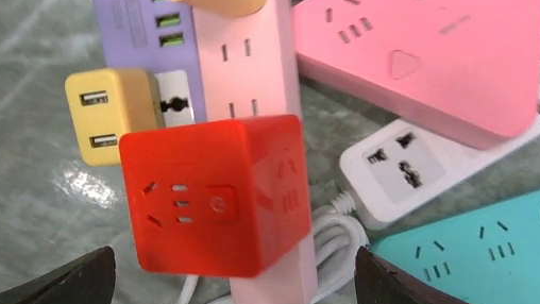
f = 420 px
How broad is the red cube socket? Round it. 0.08 meters
